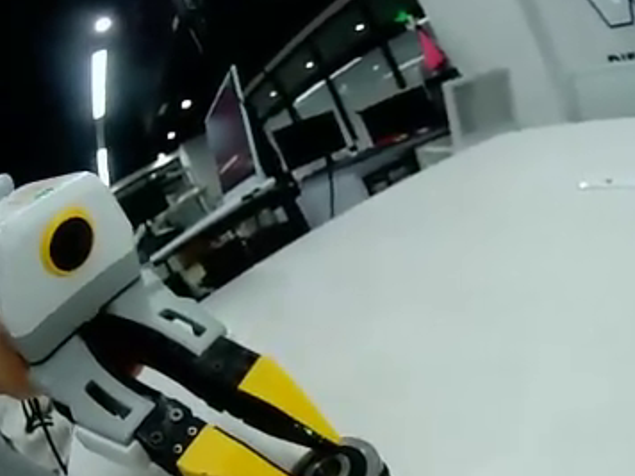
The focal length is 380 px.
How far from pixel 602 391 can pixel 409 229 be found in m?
0.34

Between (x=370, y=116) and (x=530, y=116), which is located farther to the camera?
(x=370, y=116)

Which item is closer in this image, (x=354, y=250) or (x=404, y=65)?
(x=354, y=250)

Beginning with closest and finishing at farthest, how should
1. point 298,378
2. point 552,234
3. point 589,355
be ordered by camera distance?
point 589,355
point 298,378
point 552,234

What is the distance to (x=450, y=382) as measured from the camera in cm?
17.0

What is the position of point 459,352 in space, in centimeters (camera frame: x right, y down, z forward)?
(7.8, 6.1, 19.0)

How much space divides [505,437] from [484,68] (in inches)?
97.94

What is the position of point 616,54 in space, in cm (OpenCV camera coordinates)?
(170.1, -124.0, 155.3)

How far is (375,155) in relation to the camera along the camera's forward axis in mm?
2108

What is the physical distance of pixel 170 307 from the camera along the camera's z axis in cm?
15.3

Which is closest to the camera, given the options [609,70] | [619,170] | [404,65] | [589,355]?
[589,355]

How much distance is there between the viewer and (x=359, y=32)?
3479mm

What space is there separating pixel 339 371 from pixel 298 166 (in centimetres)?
250.1

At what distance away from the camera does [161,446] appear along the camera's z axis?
0.11 m

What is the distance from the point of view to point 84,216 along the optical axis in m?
0.11

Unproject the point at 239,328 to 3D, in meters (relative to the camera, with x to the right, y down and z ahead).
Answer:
(-0.082, 0.092, 0.379)

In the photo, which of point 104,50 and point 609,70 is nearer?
point 609,70

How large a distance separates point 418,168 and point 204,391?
7.360 ft

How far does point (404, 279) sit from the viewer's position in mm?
314

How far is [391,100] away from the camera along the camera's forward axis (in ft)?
10.25

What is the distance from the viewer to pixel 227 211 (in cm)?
65.8

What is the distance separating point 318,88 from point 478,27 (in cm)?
249.7

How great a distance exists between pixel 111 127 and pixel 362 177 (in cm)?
316.8
